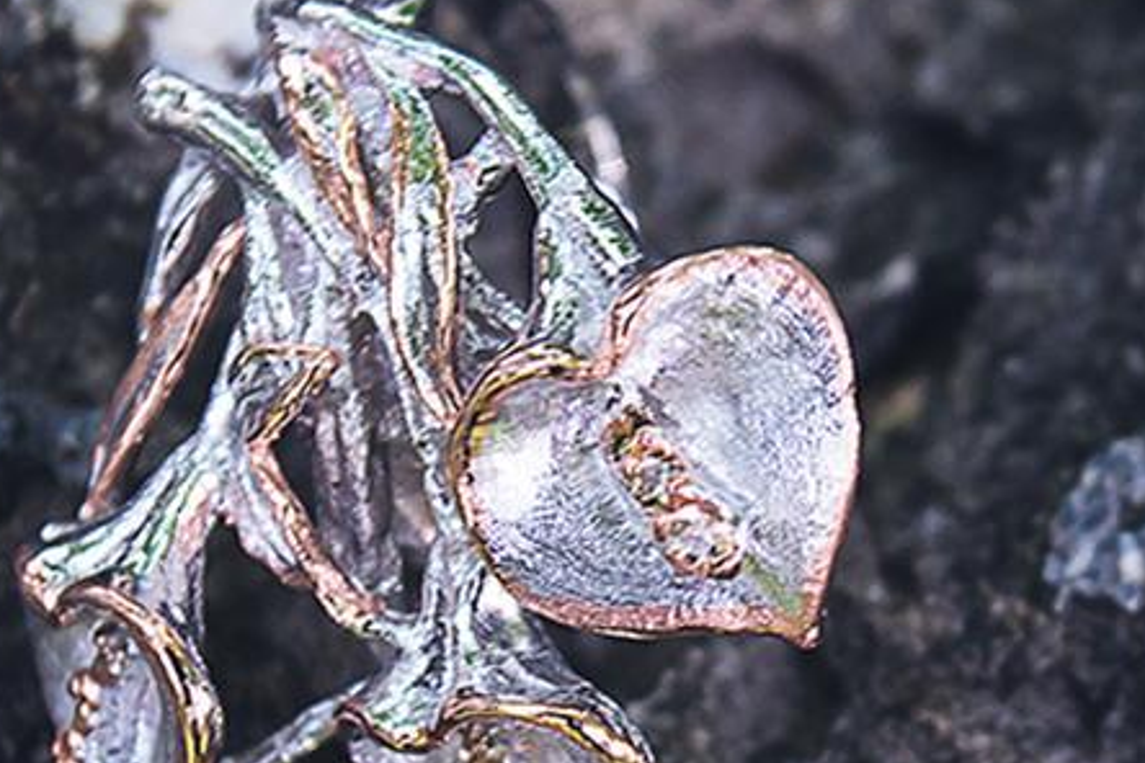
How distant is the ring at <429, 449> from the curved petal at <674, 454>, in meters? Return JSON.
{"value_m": 0.009}

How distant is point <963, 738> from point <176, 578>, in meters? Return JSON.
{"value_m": 0.026}

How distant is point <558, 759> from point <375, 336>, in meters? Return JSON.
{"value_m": 0.015}

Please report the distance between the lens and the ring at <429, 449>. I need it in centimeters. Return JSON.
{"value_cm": 13.9}

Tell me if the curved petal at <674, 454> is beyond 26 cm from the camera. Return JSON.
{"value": false}

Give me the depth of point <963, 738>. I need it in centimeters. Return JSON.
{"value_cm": 14.3}

